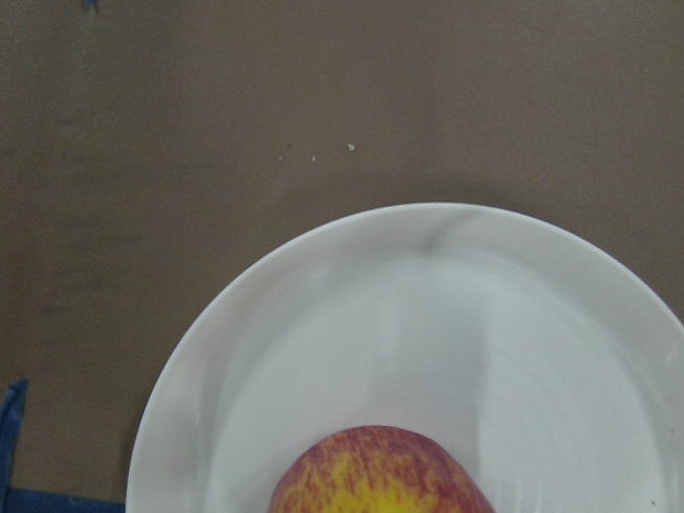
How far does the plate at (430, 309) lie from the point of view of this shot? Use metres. 0.165
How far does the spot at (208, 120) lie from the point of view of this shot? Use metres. 0.174
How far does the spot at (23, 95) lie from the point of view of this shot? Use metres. 0.174
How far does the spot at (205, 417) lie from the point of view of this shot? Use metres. 0.162
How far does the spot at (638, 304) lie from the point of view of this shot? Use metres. 0.154
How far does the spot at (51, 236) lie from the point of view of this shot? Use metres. 0.172
